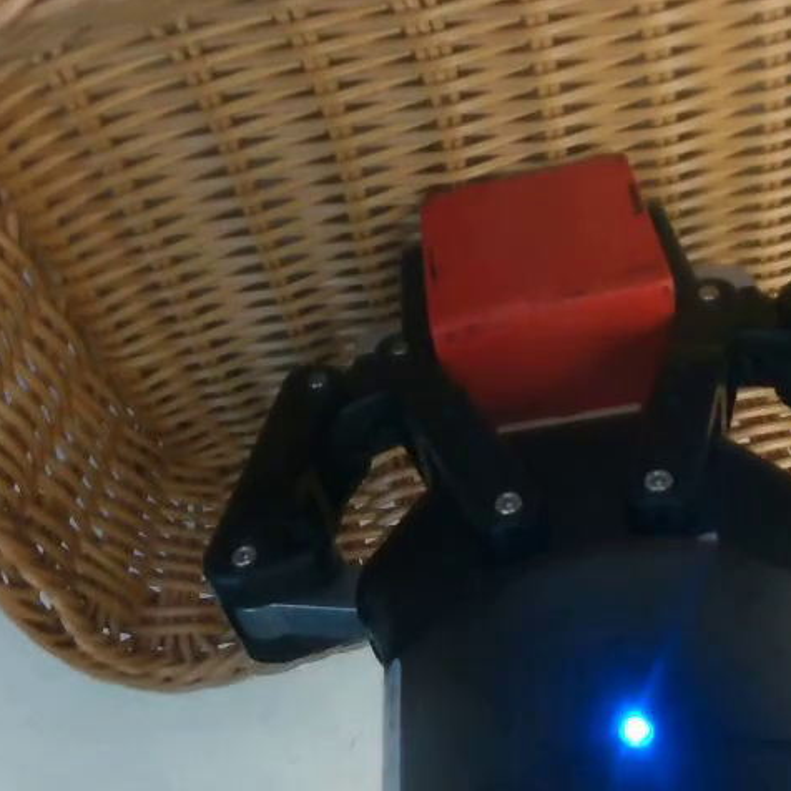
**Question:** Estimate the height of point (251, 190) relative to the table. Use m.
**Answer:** Its height is 0.016m.

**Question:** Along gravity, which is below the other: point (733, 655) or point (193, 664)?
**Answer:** It's point (193, 664).

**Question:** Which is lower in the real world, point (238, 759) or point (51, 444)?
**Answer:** It's point (238, 759).

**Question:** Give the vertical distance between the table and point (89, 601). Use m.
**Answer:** Its height is 0.061m.

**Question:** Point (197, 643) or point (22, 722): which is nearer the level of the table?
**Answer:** Point (22, 722) is lower.

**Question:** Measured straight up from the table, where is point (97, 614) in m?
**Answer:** It's 0.062m up.

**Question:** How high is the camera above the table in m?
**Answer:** The camera is at 0.227m.

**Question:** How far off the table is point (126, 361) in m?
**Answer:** Its height is 0.016m.

